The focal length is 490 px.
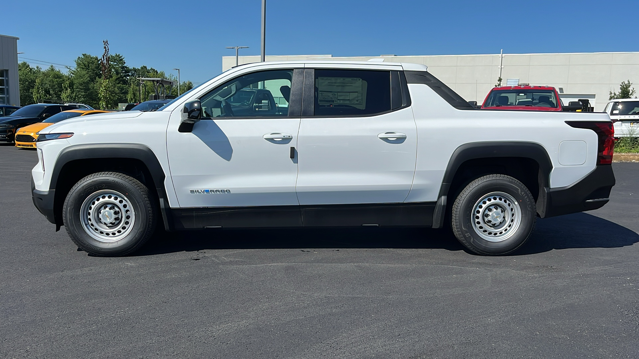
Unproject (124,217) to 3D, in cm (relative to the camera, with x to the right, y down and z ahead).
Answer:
(-192, 37, 483)

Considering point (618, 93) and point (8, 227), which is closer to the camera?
point (8, 227)

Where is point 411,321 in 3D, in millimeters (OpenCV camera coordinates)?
(653, 1002, 3471)

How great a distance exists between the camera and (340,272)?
14.7 ft

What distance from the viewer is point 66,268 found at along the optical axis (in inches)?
179

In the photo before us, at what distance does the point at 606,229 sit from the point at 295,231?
12.7ft

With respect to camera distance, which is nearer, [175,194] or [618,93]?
[175,194]

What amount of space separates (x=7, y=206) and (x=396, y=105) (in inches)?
237

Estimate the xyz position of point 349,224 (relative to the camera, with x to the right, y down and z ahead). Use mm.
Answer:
(293, 446, 4836)

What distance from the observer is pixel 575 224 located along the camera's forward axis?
647 centimetres

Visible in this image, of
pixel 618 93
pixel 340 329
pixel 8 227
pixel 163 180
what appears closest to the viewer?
pixel 340 329

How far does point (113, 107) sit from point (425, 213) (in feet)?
186

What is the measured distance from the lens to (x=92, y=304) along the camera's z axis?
372cm

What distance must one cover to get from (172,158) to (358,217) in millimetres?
1864

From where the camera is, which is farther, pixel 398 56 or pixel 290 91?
pixel 398 56

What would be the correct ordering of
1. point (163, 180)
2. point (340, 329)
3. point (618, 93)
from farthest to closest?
point (618, 93) → point (163, 180) → point (340, 329)

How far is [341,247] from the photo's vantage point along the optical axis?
5324mm

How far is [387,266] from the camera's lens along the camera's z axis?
4.67 meters

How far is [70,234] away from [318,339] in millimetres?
2930

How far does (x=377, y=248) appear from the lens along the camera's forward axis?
5.28m

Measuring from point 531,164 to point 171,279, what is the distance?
12.1 ft

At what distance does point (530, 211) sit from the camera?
490cm

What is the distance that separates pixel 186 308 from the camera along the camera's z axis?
3.67m
